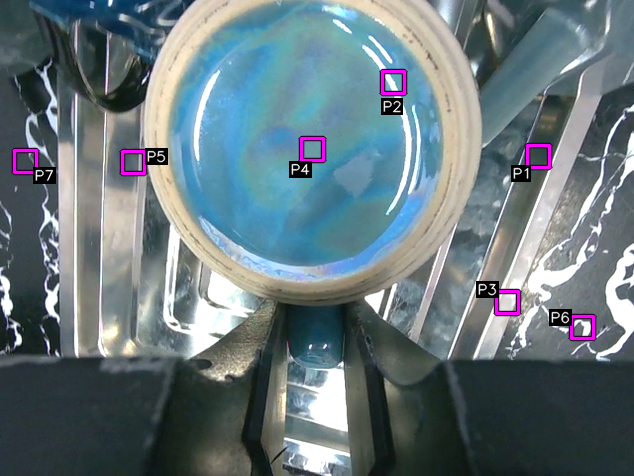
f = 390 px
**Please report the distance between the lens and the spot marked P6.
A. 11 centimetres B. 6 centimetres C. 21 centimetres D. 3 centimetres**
C

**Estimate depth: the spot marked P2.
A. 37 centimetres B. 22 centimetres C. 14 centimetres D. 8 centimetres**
D

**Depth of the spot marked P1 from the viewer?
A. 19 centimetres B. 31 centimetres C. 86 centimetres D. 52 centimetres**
A

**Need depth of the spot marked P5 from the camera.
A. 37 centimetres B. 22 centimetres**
B

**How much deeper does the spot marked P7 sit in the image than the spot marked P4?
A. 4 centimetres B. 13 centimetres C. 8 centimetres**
B

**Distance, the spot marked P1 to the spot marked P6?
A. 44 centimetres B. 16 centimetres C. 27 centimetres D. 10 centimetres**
D

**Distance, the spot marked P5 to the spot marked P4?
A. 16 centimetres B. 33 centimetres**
A

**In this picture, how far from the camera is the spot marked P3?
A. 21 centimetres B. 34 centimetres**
A

